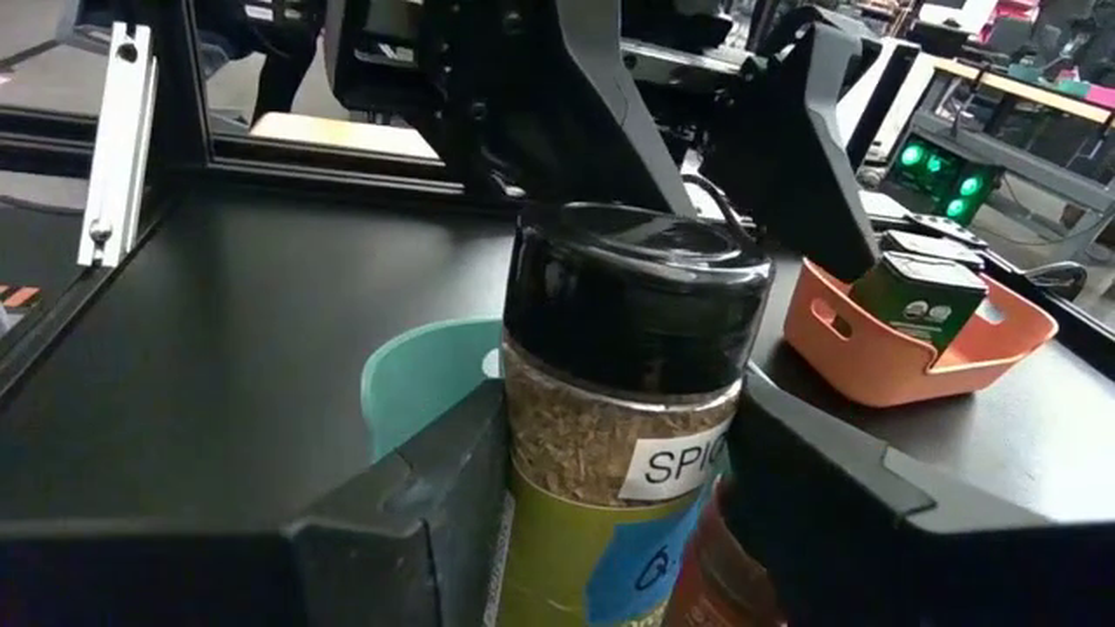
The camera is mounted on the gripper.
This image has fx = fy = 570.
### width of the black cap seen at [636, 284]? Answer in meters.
Approx. 0.040 m

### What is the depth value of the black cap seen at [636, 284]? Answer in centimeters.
Approx. 8.1 cm

